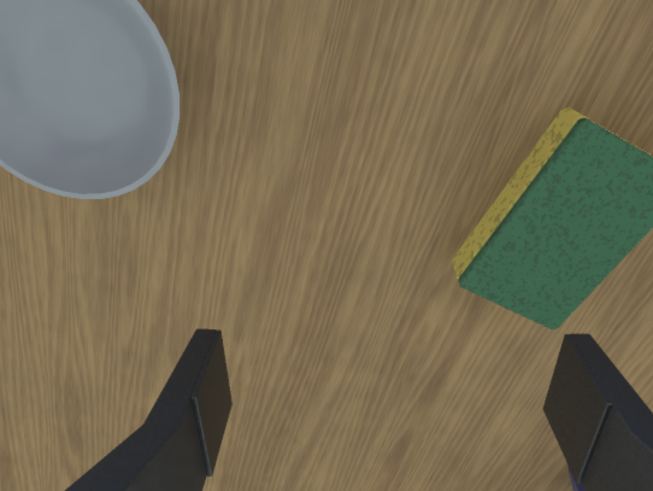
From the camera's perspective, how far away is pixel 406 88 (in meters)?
0.251

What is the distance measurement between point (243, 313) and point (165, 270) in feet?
0.190

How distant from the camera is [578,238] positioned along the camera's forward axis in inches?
9.97

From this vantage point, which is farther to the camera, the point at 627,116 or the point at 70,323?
the point at 70,323

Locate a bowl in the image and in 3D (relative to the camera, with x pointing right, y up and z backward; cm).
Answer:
(62, 80), at (-13.7, 8.6, -25.7)

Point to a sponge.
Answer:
[566, 220]

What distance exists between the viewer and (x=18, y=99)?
259 mm

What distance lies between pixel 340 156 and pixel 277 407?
0.671 ft

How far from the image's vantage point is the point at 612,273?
29.4cm

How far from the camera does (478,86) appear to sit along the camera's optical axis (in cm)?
24.8

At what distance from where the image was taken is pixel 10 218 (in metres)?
0.304

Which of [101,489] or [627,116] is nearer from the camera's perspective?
[101,489]

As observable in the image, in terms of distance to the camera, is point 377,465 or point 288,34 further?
point 377,465

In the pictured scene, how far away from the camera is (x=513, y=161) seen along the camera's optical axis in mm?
265

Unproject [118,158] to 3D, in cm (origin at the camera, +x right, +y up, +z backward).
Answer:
(-11.3, 4.7, -26.7)

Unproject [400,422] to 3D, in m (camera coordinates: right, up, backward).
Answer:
(0.057, -0.137, -0.368)

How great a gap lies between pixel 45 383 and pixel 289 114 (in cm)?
28.5

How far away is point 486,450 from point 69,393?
0.330m

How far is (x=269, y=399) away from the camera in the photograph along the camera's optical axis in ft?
1.198
